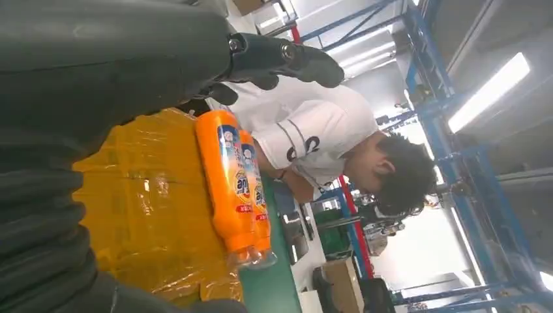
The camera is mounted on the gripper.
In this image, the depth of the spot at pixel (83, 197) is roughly twenty-eight centimetres.
